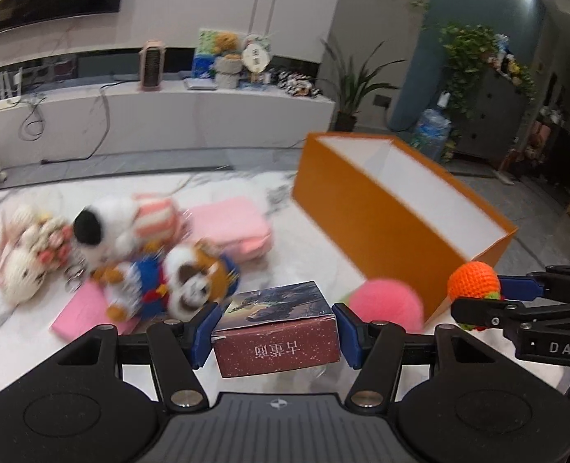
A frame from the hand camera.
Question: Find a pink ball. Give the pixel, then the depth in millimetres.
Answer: column 388, row 303, 270 millimeters

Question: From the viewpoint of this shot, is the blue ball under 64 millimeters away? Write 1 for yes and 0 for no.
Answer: I can't spot any blue ball.

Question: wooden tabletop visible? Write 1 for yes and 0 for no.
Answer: 0

